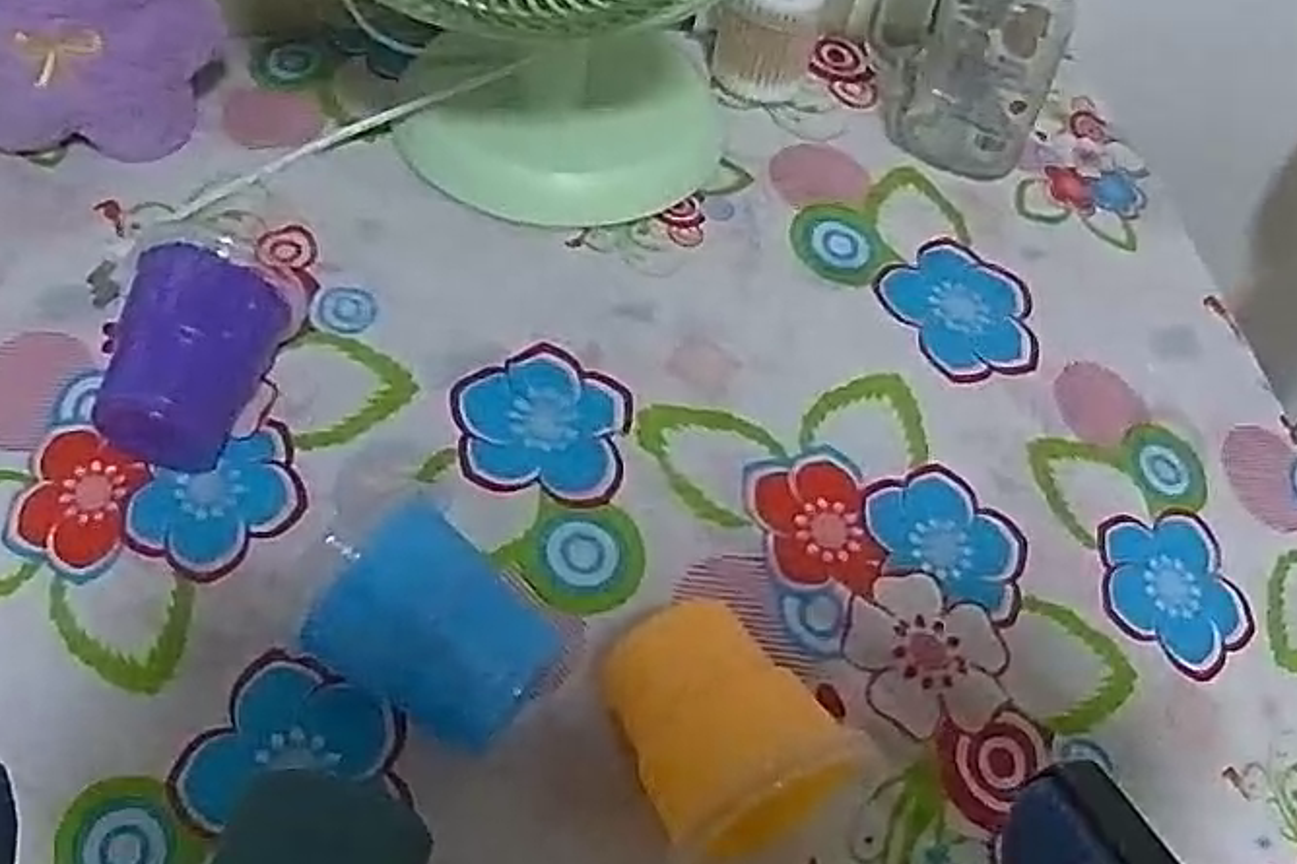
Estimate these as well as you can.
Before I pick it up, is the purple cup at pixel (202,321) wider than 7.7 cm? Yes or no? No
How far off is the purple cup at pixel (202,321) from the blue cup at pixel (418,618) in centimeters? 15.3
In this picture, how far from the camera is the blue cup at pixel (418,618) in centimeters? 38.0
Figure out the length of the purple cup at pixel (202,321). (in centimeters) 8.6
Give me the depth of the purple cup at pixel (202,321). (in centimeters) 45.2
